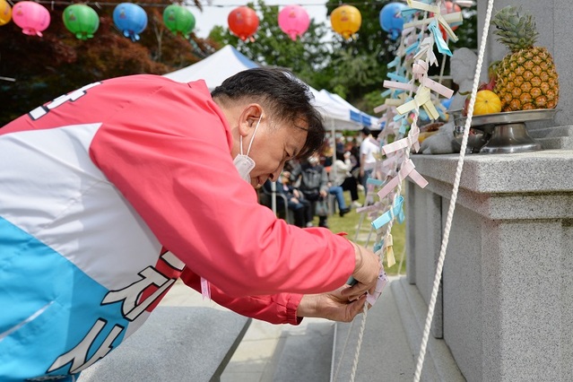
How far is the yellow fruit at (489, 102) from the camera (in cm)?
97.5
